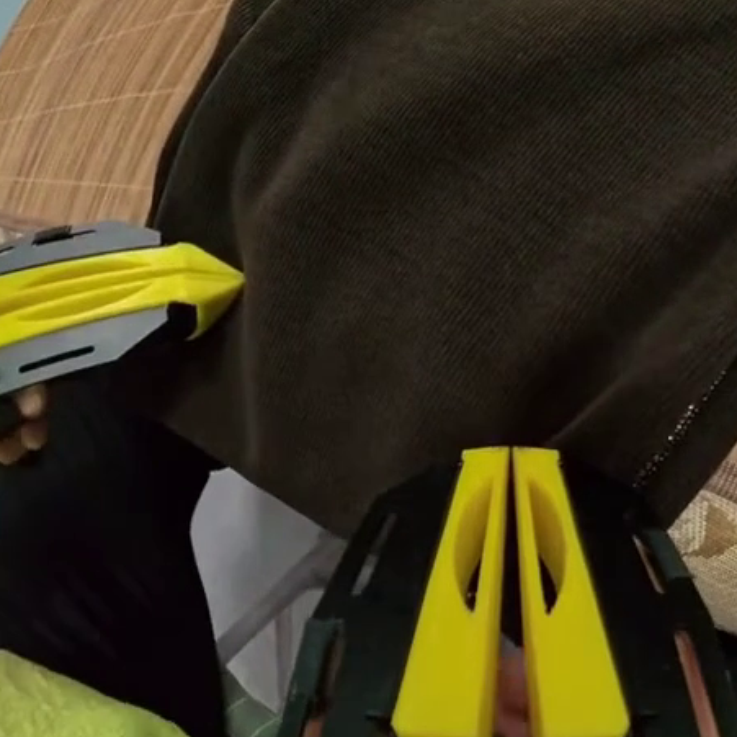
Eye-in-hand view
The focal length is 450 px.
d(the surface at (259, 732), the surface at (386, 254)) (centimeters)	46.7
range the surface at (223, 139) to the surface at (265, 211) (centimeters)	5.0
the surface at (223, 139) depth value (centimeters)	20.2
the surface at (732, 564) distance to camera (centimeters)	12.9
the surface at (582, 718) vs the surface at (265, 211) farther	surface at (265, 211)
the surface at (435, 213) distance from the surface at (582, 718) (centimeters)	15.6
measured depth of the surface at (435, 213) (centimeters)	16.0
camera range to the surface at (386, 254) (centimeters)	17.0
